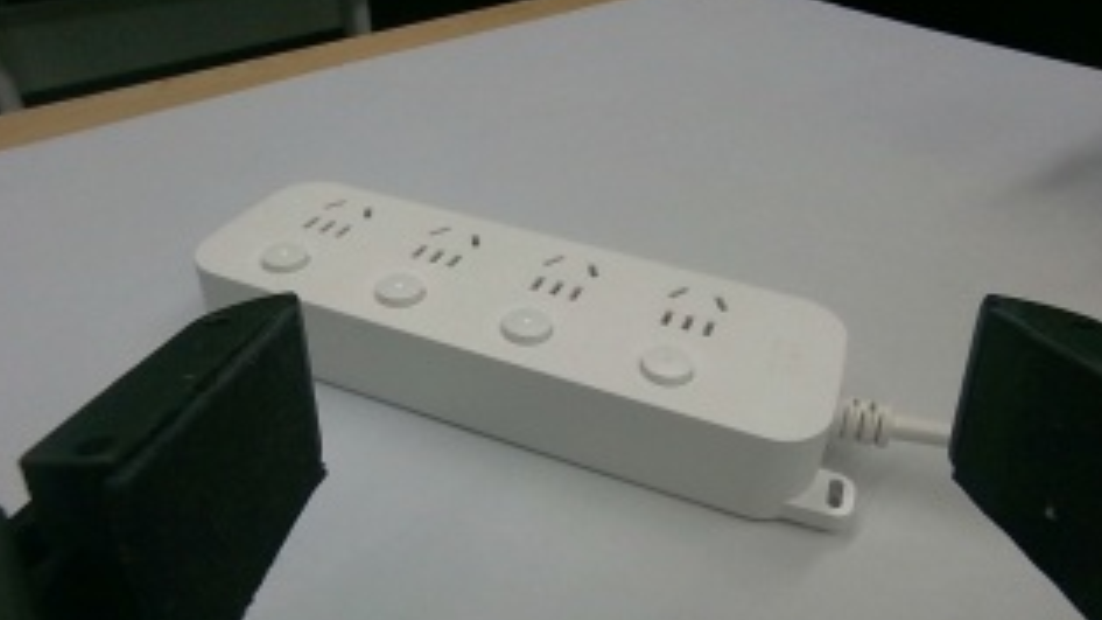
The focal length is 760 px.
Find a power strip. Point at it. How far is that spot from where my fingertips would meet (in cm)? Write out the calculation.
Where the fingertips would meet: pixel (648, 381), depth ≈ 11.2 cm
Power strip: pixel (645, 369), depth ≈ 20.8 cm
Ahead = object depth - fingertip depth = 20.8 - 11.2 = 9.6 cm
Right of the fingertips ≈ 0.8 cm
Down from the fingertips ≈ -0.2 cm
Straight-line distance = √(ahead² + right² + down²) = √(9.6² + 0.8² + (-0.2)²) = 9.6 cm
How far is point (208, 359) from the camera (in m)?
0.080
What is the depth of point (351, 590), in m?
0.188
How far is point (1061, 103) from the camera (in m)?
0.488
